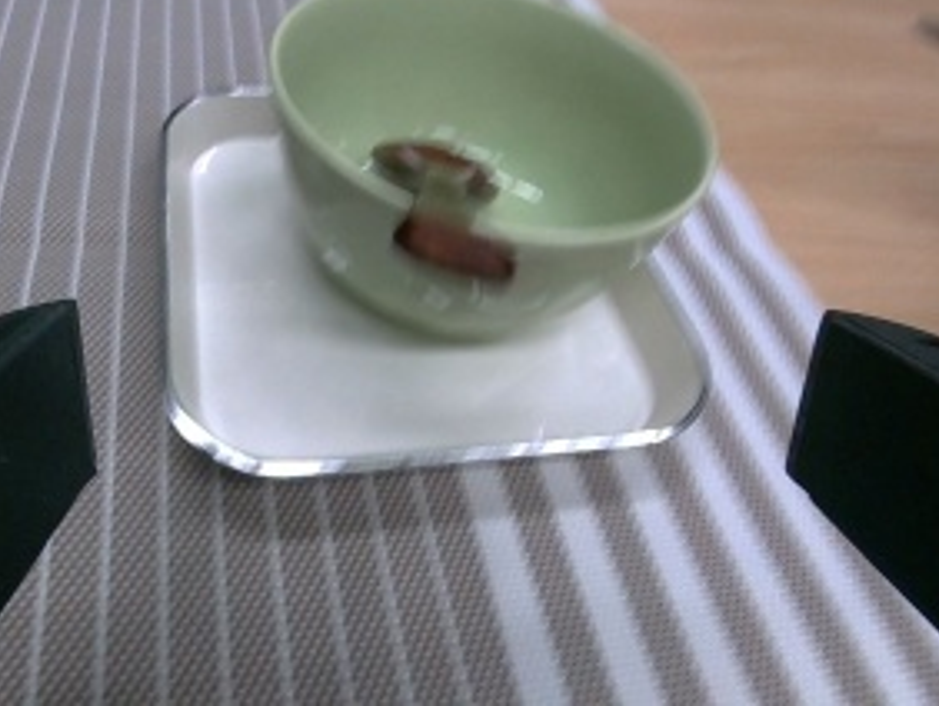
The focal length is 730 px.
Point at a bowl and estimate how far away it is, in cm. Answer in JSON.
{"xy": [497, 138], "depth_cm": 25.6}
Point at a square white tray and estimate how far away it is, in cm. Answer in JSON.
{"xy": [317, 391], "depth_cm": 19.9}
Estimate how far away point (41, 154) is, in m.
0.247
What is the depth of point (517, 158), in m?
0.254
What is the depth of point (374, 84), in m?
0.240
